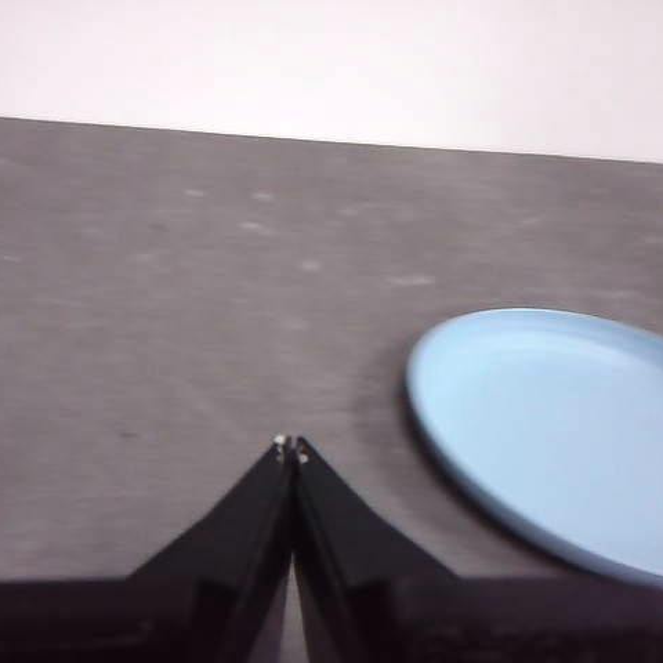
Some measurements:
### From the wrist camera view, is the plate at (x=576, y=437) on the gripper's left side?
no

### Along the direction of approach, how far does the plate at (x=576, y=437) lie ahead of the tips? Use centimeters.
18.2

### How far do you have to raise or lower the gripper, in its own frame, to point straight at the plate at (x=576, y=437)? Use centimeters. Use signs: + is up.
-9.9

